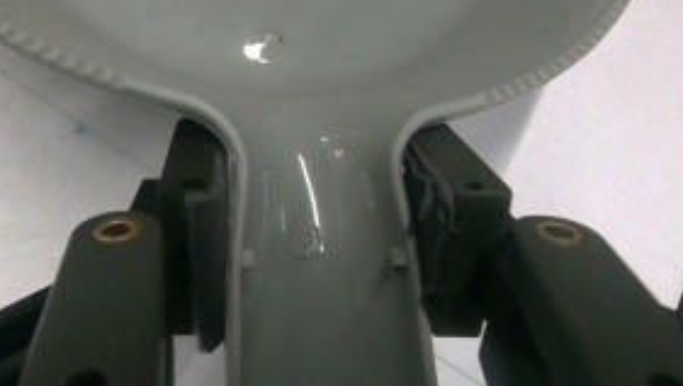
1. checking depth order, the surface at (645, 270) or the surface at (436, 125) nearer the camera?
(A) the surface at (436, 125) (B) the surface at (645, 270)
A
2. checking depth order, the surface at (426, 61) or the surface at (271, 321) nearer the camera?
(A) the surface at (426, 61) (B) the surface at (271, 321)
B
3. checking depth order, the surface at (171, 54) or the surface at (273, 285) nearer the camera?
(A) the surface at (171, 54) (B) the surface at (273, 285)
B
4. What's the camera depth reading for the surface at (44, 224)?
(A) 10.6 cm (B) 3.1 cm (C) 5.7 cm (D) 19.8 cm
A
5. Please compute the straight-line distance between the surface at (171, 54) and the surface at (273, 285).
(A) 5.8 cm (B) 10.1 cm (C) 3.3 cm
A
